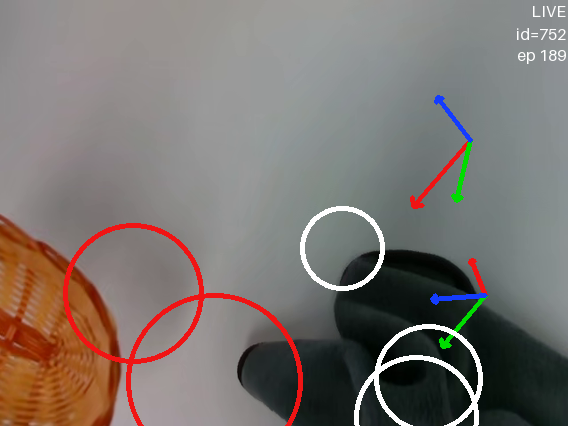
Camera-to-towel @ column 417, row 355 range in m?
0.256 meters
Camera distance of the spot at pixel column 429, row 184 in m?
0.350 meters
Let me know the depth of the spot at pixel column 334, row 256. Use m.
0.354 meters
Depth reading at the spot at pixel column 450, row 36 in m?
0.365 meters
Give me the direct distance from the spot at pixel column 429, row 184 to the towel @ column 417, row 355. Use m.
0.129 meters
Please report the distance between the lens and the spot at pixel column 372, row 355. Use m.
0.272 meters
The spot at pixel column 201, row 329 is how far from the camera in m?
0.365 meters
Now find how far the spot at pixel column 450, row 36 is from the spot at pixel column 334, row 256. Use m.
0.164 meters
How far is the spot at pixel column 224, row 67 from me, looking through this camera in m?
0.396 meters
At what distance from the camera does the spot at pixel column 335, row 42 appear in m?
0.381 meters
